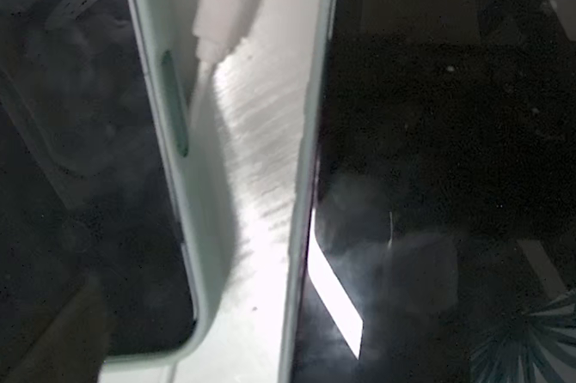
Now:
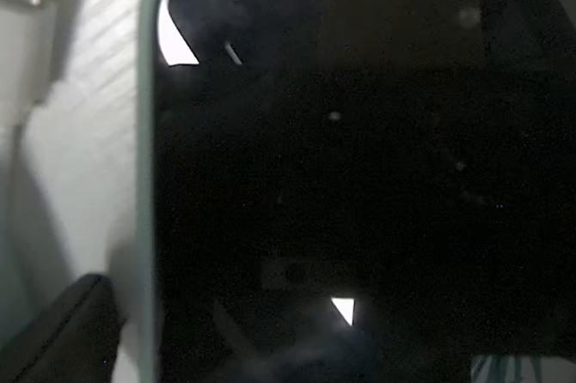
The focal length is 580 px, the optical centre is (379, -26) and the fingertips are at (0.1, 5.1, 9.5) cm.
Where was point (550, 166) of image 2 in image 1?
out of view
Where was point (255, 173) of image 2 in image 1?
[390, 108]
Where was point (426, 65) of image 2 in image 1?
[505, 43]
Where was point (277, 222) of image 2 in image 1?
[402, 145]
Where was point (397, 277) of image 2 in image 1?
[485, 190]
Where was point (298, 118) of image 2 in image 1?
[425, 69]
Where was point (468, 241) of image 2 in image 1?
[536, 166]
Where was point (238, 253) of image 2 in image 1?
[372, 165]
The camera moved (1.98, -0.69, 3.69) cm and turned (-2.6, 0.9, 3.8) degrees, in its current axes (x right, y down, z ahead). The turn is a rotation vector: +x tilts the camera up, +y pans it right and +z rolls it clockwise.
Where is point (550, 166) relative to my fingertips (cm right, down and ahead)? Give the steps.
In image 1: out of view, so can't triangulate
Estimated depth ≈ 8.4 cm
Right of the camera ≈ 2.5 cm
Down from the camera ≈ 2.6 cm
From the fingertips = (right, down, depth) - fingertips = (2.5, 2.6, 8.4) - (0.1, 5.1, 9.5) = (2.4, -2.5, -1.1) cm
Would closing now pinch that exact spot? no
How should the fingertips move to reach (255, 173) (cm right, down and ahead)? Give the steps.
In image 1: (390, 108)
Lens distortion: small
Without the rotation = (390, 108) rotated by (2.6, -0.9, -3.8) degrees = (389, 80)
Disparity in x = 389 - 255 = 134 px
Pixels from centre = 389 - 379 = 10 px
Depth = (focal length * move right - pixels from centre * move ahead) / disparity = (580 * 1.98 - 10 * 3.69) / 134 = (1148.4 - 36.9) / 134 = 1111.5 / 134 = 8.3 cm
Right of the camera = (x - centre x) * depth / focal length = (255 - 379) * 8.3 / 580 = -1.8 cm
Down from the camera = (y - centre y) * depth / focal length = (173 - (-26)) * 8.3 / 580 = 2.8 cm
From the fingertips = (right, down, depth) - fingertips = (-1.8, 2.8, 8.3) - (0.1, 5.1, 9.5) = (-1.9, -2.3, -1.2) cm
Would closing now pinch that exact spot? no
